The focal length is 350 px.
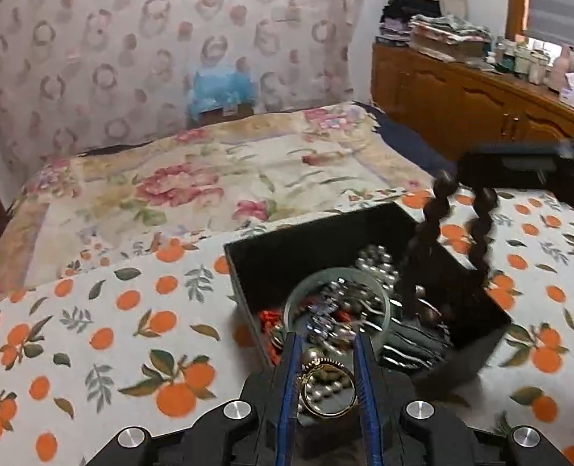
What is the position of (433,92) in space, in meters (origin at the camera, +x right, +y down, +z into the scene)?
(0.748, -0.758, 1.626)

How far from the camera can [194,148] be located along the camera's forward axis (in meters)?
1.202

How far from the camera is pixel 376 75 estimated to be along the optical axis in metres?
2.082

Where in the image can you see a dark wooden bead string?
(449, 234)

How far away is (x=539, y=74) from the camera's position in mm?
1203

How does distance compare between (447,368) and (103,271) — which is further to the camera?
(103,271)

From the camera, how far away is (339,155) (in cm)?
109.7

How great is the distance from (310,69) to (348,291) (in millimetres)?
1997

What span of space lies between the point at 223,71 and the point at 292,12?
0.528 meters

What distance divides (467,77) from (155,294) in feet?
5.417

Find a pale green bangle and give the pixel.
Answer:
(307, 288)

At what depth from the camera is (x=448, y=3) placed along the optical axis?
1.583 meters

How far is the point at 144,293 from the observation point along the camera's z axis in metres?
0.266

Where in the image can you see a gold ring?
(329, 390)

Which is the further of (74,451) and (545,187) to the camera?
(74,451)

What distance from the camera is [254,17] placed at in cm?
171.3

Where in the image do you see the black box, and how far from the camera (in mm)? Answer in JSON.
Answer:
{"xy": [273, 262], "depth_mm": 234}

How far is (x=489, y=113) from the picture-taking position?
1305 mm

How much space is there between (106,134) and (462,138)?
1.913 metres

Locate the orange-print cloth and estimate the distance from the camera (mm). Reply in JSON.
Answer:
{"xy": [102, 353], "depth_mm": 220}

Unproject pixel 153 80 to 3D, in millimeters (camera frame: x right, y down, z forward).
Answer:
(-763, -848, 1725)

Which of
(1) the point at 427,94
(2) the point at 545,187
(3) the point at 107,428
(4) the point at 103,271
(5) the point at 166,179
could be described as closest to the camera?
(2) the point at 545,187
